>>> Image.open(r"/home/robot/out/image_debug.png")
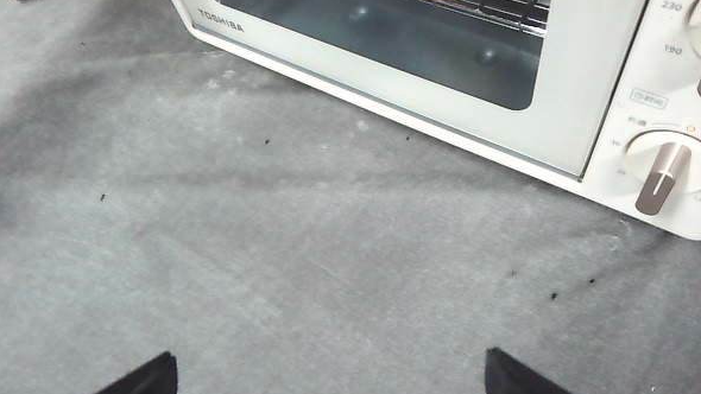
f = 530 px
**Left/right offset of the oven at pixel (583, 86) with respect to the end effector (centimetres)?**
I'd say 10.7 cm to the right.

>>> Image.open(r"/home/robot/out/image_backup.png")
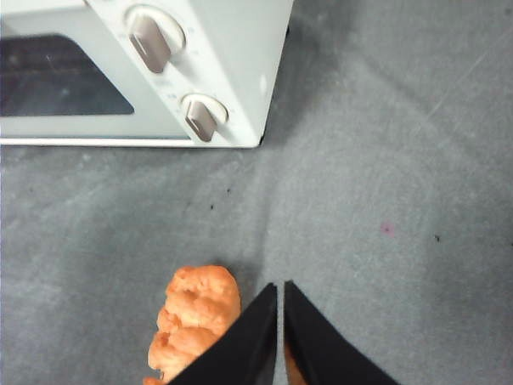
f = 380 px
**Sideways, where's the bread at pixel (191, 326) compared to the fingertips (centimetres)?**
For the bread at pixel (191, 326): 6.0 cm to the left.

